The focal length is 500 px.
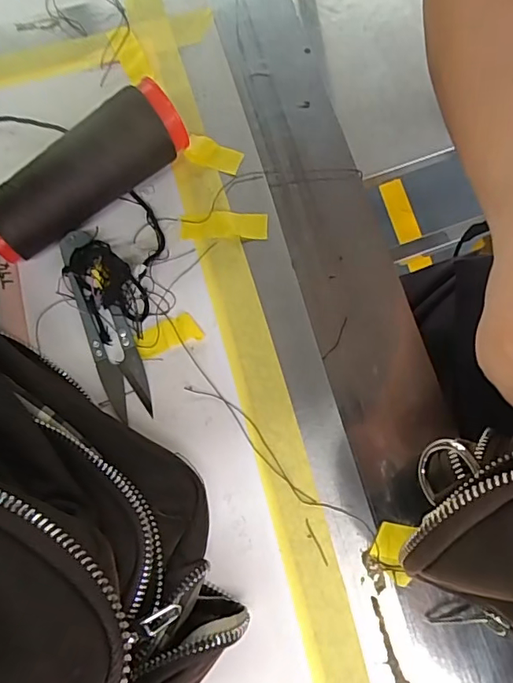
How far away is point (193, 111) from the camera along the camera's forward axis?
0.968 ft

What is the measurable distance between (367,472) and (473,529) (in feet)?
0.28

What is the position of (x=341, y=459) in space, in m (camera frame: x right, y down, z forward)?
(0.041, 0.057, 0.239)

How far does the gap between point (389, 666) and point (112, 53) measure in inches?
14.07

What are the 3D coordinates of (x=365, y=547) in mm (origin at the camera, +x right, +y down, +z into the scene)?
(50, 94, 225)

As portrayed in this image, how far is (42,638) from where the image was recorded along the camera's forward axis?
0.11m

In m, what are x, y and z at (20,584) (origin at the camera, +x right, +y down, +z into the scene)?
(-0.061, 0.063, 0.125)

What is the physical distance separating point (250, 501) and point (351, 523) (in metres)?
0.05

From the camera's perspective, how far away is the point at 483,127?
0.724ft

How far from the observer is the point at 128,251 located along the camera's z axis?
0.886ft

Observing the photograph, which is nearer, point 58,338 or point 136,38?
point 58,338

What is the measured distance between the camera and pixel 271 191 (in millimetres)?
281

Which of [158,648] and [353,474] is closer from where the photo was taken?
[158,648]

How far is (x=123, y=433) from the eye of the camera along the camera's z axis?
0.22 metres

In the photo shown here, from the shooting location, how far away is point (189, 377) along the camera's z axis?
0.819 ft

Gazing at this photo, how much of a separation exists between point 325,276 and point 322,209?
0.04 m

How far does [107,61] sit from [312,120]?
12.8 centimetres

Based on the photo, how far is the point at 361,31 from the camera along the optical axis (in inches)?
25.48

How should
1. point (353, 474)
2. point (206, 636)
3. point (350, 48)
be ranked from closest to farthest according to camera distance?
point (206, 636) < point (353, 474) < point (350, 48)

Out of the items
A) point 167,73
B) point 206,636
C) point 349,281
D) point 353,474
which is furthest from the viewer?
point 167,73

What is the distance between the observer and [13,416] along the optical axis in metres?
0.20

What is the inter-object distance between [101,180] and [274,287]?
103mm

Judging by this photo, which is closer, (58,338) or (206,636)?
(206,636)
